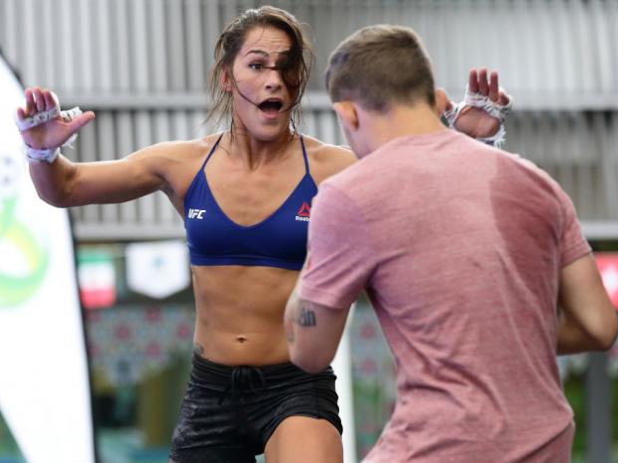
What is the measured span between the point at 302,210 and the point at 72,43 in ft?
30.2

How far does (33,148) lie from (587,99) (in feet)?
32.9

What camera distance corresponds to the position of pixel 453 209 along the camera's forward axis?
4.47 m

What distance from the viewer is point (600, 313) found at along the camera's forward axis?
4693mm

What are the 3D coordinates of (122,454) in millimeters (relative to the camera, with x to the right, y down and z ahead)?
(-1299, 1555, 17363)

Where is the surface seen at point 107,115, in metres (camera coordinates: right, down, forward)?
(-1.26, -0.73, 15.58)

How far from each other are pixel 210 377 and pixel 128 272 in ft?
30.8

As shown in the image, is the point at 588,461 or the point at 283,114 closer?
the point at 283,114

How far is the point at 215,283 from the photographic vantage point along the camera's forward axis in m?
6.43

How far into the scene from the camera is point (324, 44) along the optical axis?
15570mm

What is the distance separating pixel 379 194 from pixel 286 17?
2122mm

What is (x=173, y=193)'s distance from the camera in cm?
667

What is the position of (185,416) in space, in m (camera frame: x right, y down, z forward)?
(-0.33, 0.49, 6.57)

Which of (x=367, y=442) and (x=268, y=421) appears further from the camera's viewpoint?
(x=367, y=442)

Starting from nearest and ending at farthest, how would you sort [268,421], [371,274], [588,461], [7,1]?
1. [371,274]
2. [268,421]
3. [7,1]
4. [588,461]

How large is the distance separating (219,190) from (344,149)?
353 mm

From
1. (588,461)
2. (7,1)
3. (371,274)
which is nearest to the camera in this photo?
(371,274)

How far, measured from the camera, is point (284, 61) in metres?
6.46

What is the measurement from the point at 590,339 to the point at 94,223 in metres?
11.2

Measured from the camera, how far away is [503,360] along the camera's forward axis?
4389mm

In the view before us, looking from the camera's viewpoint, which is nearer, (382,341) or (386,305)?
(386,305)

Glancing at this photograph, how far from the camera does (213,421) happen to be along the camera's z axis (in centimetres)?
645

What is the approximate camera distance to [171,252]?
15552 mm
